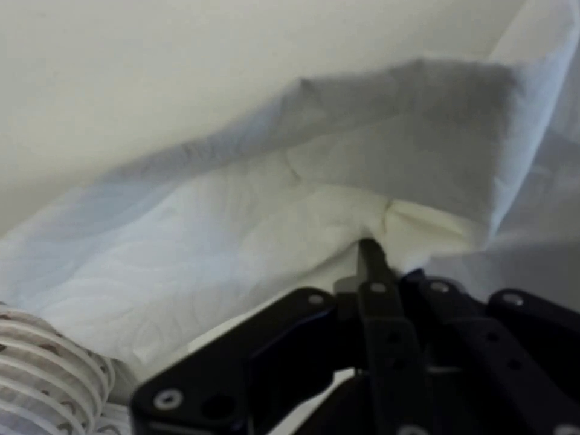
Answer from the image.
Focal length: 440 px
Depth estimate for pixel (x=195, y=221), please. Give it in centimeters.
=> Depth: 18.8 cm.
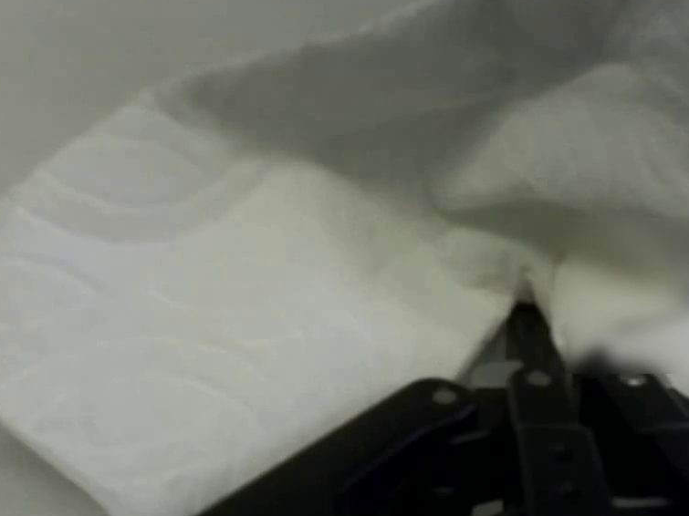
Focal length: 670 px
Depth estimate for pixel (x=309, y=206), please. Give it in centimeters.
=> Depth: 17.2 cm.
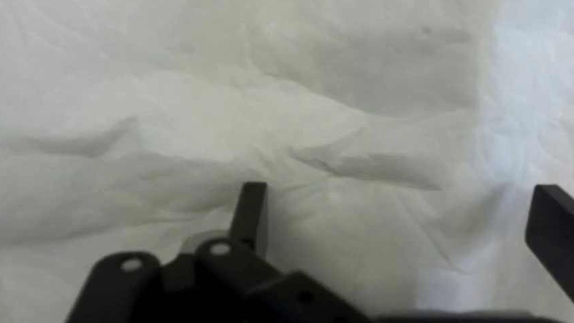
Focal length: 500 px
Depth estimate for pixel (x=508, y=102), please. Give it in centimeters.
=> Depth: 16.5 cm.
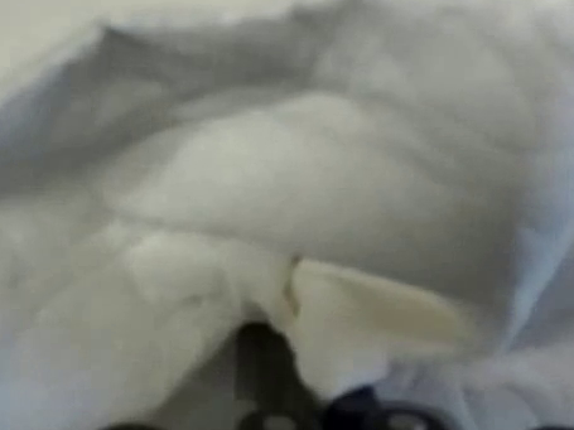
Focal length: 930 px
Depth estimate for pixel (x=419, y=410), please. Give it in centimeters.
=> Depth: 13.5 cm.
